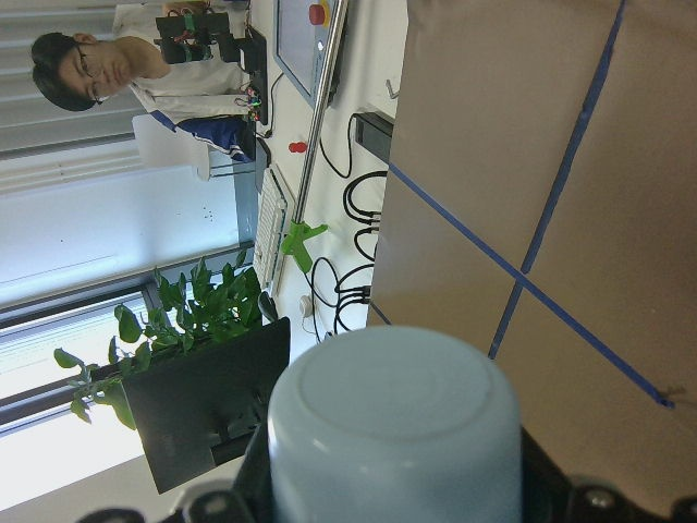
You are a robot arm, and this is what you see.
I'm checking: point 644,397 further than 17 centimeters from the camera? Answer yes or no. yes
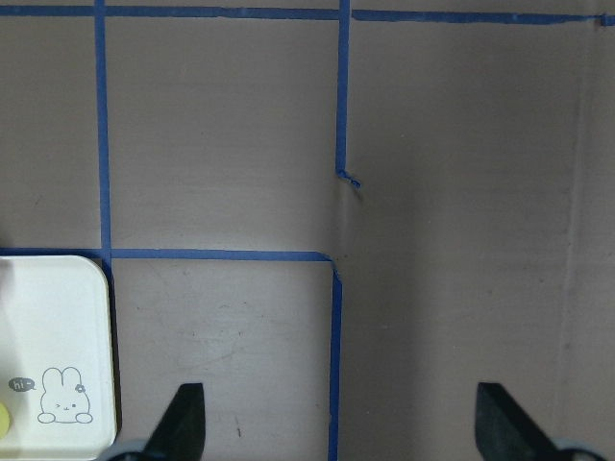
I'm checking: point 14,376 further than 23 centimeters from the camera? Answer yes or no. yes
